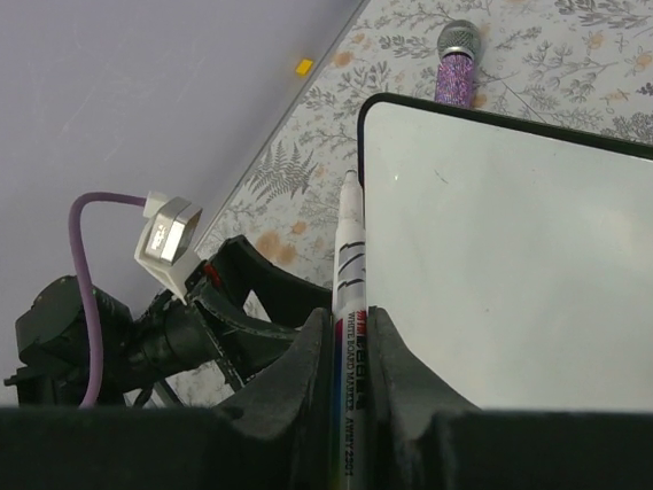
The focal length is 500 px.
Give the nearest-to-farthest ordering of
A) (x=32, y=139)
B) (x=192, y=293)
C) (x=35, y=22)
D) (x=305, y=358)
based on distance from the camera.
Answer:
(x=305, y=358)
(x=192, y=293)
(x=35, y=22)
(x=32, y=139)

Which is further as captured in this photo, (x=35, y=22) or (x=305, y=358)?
(x=35, y=22)

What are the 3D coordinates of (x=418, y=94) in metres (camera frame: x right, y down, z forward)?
(0.116, -0.188, 0.621)

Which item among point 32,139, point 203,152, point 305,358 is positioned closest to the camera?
point 305,358

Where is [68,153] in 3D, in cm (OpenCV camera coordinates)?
(-34.0, -12.1, 67.2)

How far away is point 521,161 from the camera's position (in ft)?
0.817

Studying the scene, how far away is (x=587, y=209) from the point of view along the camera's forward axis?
231 millimetres

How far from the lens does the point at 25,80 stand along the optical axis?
2.002ft

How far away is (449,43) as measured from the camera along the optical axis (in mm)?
567

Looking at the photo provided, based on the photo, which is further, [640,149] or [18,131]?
[18,131]

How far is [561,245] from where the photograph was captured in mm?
247

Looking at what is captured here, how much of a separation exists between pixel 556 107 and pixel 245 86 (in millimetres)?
478

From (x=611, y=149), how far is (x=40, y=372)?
403mm

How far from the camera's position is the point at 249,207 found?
0.722 meters

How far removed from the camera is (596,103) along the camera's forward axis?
18.89 inches

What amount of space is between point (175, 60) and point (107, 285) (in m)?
0.351

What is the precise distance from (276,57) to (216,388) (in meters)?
0.515

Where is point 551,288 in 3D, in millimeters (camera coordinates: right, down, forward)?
(121, 23, 260)

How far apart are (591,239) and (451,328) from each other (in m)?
0.123

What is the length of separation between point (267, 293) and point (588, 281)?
0.283 metres

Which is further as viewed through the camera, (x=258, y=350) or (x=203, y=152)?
(x=203, y=152)

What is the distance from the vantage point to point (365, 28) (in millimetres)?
735

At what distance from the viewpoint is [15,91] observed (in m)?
0.608
